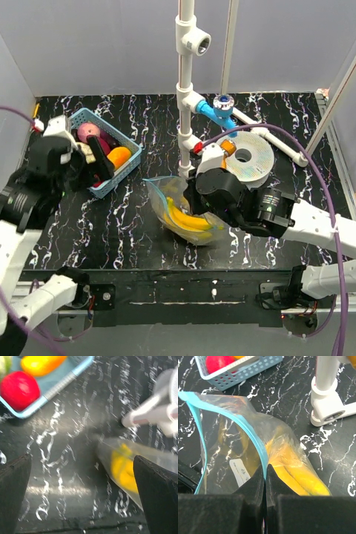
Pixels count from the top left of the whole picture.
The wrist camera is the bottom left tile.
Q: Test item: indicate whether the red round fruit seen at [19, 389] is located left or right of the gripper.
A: left
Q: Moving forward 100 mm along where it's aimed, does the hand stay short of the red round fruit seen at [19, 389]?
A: yes
